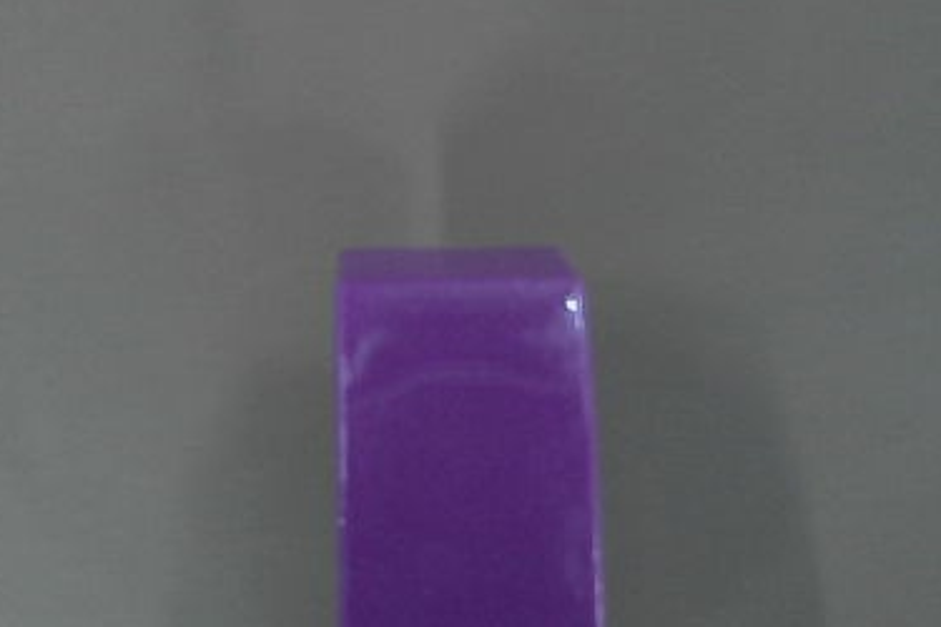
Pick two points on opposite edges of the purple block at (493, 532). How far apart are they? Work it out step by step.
Real size ≈ 3.0 cm
Edge pixels: (341, 534), (597, 531)
Apparent size = √((597 − 341)² + (534 − 531)²) = 256 px
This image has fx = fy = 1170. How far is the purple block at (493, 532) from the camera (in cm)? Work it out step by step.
Depth = focal length × real size ÷ apparent size = 1170 × 3.0 ÷ 256 = 13.7 cm
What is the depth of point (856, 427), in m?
0.197
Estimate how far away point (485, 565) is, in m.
0.136
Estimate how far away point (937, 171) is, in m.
0.191
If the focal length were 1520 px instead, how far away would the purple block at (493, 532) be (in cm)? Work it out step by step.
Depth = focal length × real size ÷ apparent size = 1520 × 3.0 ÷ 256 = 17.8 cm
